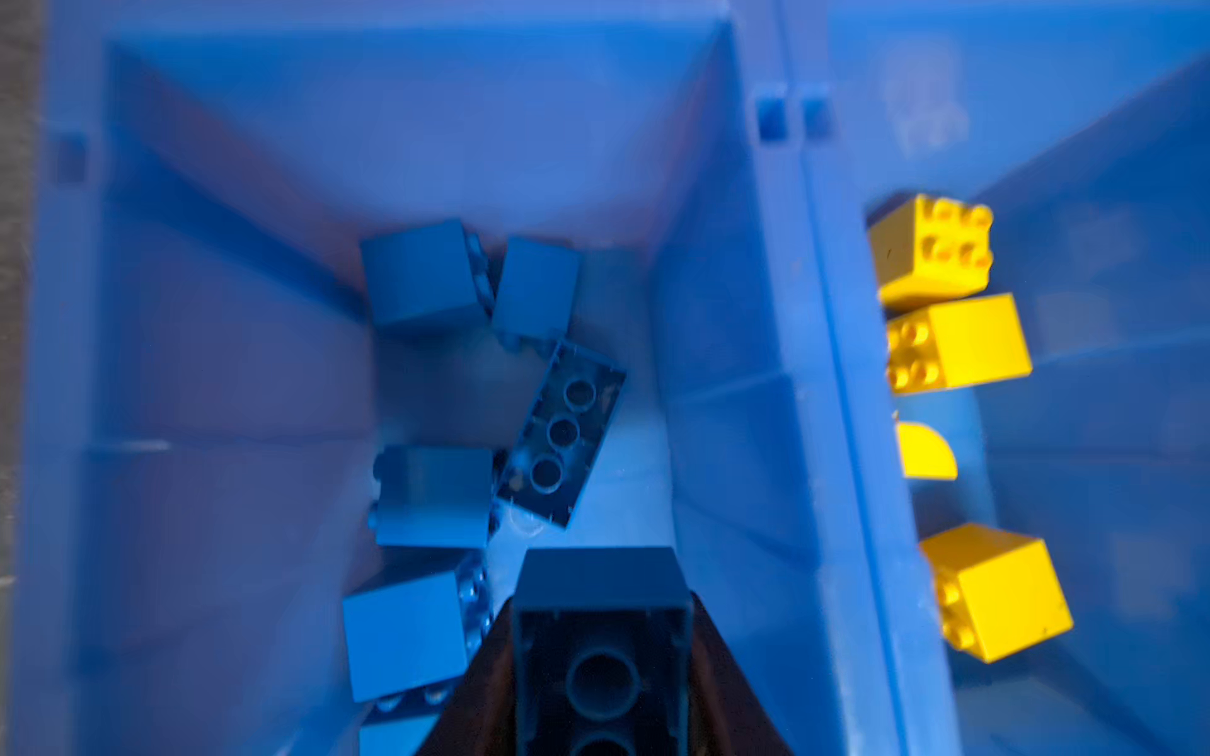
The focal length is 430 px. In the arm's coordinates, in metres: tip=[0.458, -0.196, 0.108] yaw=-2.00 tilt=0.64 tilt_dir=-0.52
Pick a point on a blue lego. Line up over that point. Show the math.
Blue lego: pixel (602, 641)
Going straight down, the gripper lands at: (596, 620)
Error right in the image ≈ -0.001 m
Error up in the image ≈ 0.005 m (as if seen from straight overhead; perspective puts the point's pixel below the landing spot)
Image right, in the arm's axes = (cos(yaw), sin(yaw)) = (cos(-2.00), sin(-2.00)) = (-0.416, -0.909)
Image up, in the arm's axes = (-sin(yaw), cos(yaw)) = (0.909, -0.416)
Move = error right × image right + error up × image up = -0.001 × (-0.416, -0.909) + 0.005 × (0.909, -0.416) = (0.005, -0.001) m
New position = tip + move = (0.458, -0.196) + (0.005, -0.001) = (0.463, -0.197) m
Distance to move = √(0.005² + (-0.001)²) = 0.005 m
Lined up already (within 0.02 m)? 0.005 < 0.02, so yes
